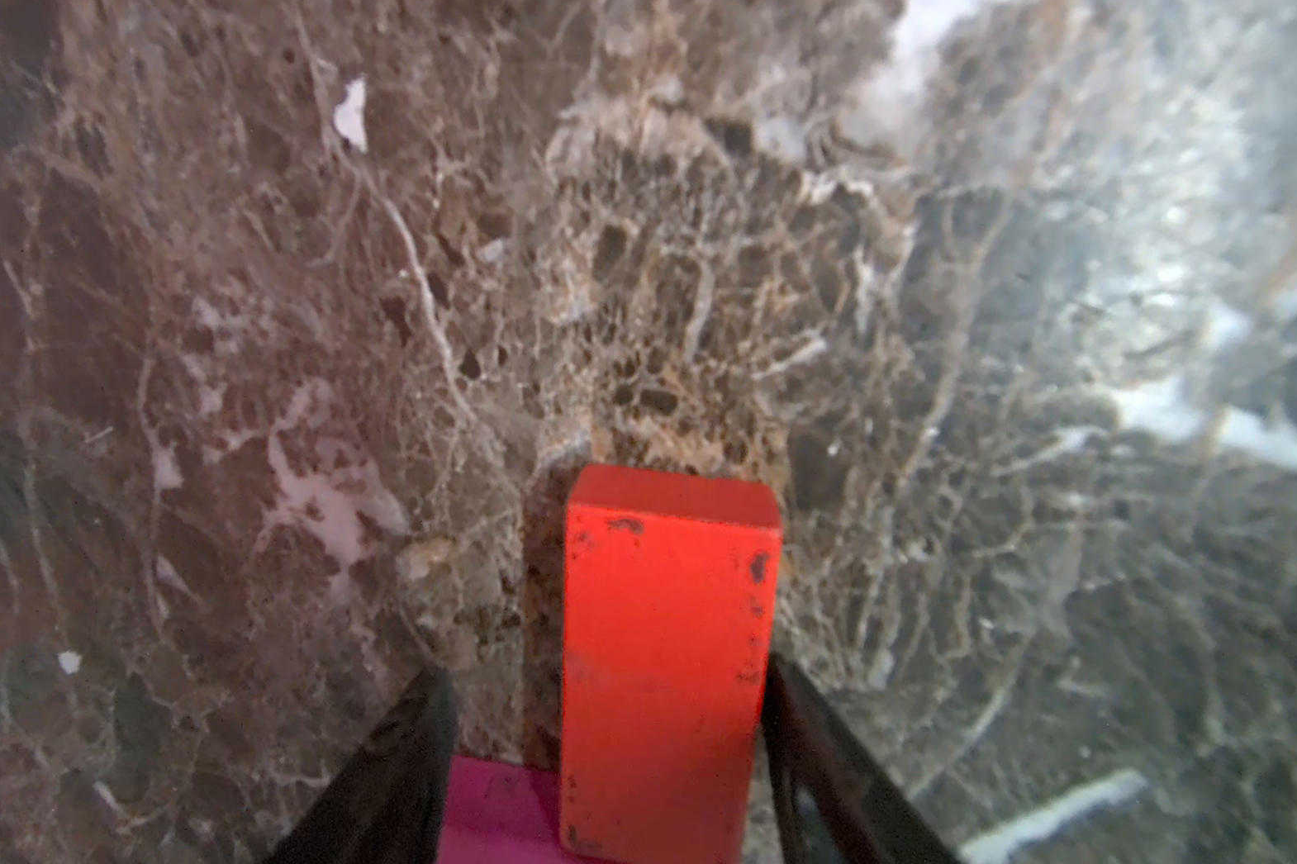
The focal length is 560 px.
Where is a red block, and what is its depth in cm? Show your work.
Location: (672, 541)
Edges: (564, 662), (762, 686)
Size in pixels = sqrt((762 - 564)**2 + (686 - 662)**2) = 199 px
Real size ~ 2.9 cm
Depth = focal length * real size / size in pixels = 560 * 2.9 / 199 = 8.2 cm
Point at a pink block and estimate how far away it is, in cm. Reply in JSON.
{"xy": [501, 851], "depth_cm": 9.6}
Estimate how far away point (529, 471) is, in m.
0.094
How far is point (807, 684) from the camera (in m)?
0.086
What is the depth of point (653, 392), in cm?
8.7
